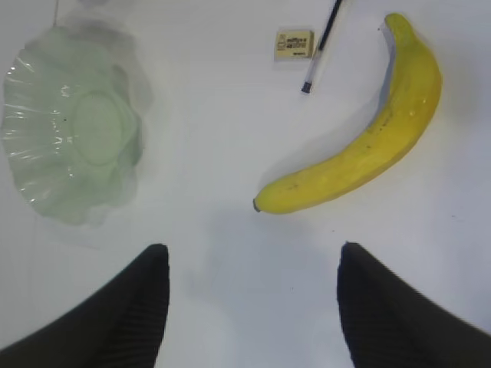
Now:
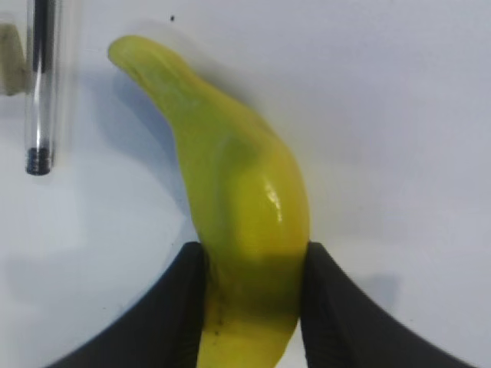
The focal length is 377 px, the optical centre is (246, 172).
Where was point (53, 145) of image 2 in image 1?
[313, 82]
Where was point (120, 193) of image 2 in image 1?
[337, 104]
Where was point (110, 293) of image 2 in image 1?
[318, 158]
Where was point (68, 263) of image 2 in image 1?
[302, 140]
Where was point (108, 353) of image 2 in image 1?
on the gripper
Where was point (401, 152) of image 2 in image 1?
[475, 85]
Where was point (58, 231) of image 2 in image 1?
[303, 123]
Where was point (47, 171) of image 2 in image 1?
[309, 91]
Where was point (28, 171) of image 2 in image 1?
[302, 90]
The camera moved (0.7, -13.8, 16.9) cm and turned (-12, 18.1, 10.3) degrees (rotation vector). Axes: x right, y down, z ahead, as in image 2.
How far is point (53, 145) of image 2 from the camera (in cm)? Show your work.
In image 1: (313, 82)
Lens distortion: small
Without the rotation = (313, 82) rotated by (12, -18.1, -10.3) degrees = (167, -8)
Shift in y = -8 - 145 = -153 px
Pixels from centre = -8 - 172 = -180 px
Depth = (focal length * move down - pixels from centre * move ahead) / shift = (377 * (-13.8) - (-180) * 16.9) / (-153) = (-5202.6 - (-3042)) / (-153) = -2160.6 / (-153) = 14.1 cm
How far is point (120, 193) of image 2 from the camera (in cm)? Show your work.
In image 1: (337, 104)
Lens distortion: small
Without the rotation = (337, 104) rotated by (12, -18.1, -10.3) degrees = (197, 15)
Shift in y = 15 - 193 = -178 px
Pixels from centre = 15 - 172 = -157 px
Depth = (focal length * move down - pixels from centre * move ahead) / shift = (377 * (-13.8) - (-157) * 16.9) / (-178) = (-5202.6 - (-2653.3)) / (-178) = -2549.3 / (-178) = 14.3 cm
